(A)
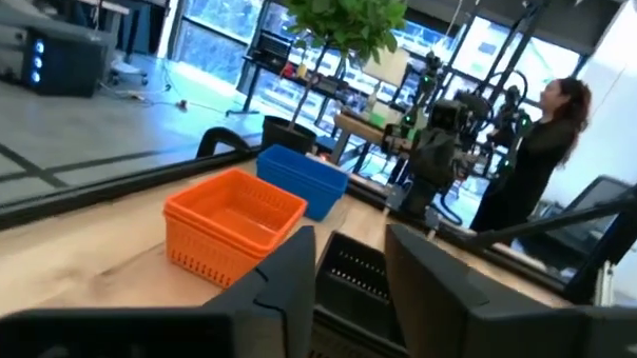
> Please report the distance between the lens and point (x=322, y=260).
0.35 m.
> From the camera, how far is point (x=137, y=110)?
3.33 m.
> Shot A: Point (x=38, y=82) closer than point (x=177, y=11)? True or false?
True.
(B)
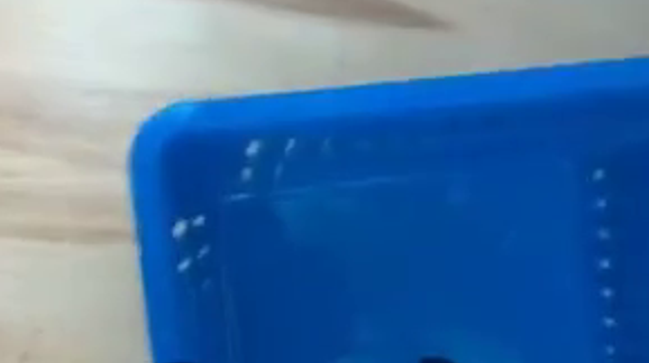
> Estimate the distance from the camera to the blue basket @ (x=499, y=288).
0.19 m.
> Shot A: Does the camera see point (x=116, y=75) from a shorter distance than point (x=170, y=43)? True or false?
True.
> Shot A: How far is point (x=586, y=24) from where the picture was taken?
3.44 m.
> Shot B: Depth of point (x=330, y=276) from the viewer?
0.18 m.
